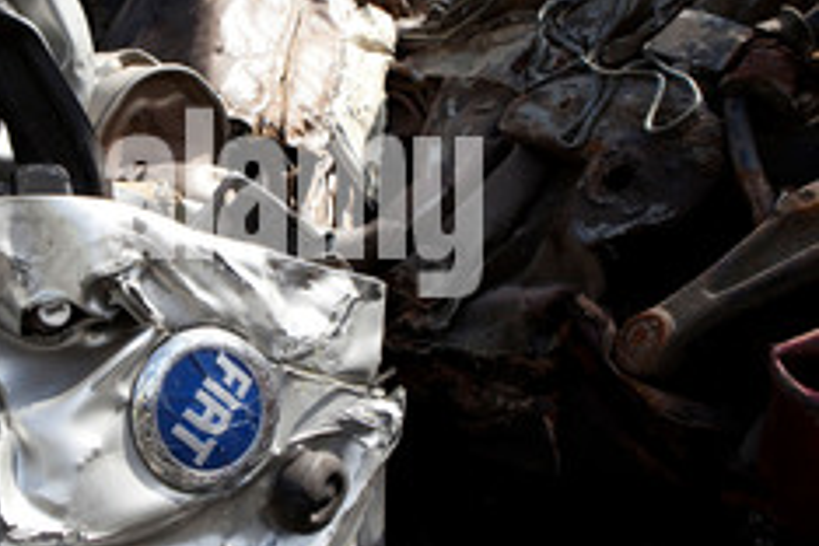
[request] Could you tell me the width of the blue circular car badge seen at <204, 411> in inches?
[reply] 3.3 inches
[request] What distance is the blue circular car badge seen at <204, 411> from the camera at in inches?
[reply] 40.3 inches
